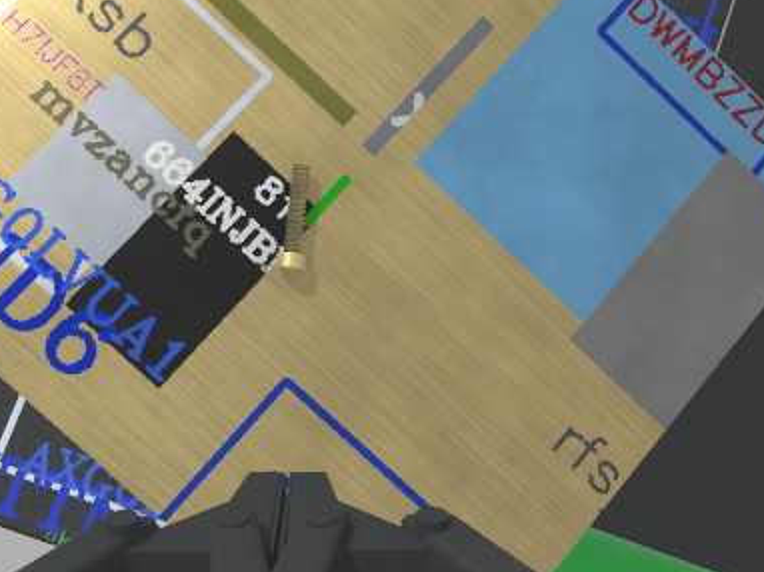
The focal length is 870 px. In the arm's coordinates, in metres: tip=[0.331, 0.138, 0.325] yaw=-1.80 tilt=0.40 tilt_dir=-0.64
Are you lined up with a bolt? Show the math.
Bolt: pixel (295, 221)
Where the gripper would land: (235, 439)
Error right in the image ~ 0.025 m
Error up in the image ~ 0.094 m
Image right, in the arm's axes = (cos(yaw), sin(yaw)) = (cos(-1.80), sin(-1.80)) = (-0.227, -0.974)
Image up, in the arm's axes = (-sin(yaw), cos(yaw)) = (0.974, -0.227)
Move = error right * image right + error up * image up = 0.025 * (-0.227, -0.974) + 0.094 * (0.974, -0.227) = (0.086, -0.046) m
Target = tip + move = (0.331, 0.138) + (0.086, -0.046) = (0.417, 0.092) m
Distance to move = sqrt(0.086**2 + (-0.046)**2) = 0.098 m
Lined up (within 0.02 m)? 0.098 >= 0.02, so no
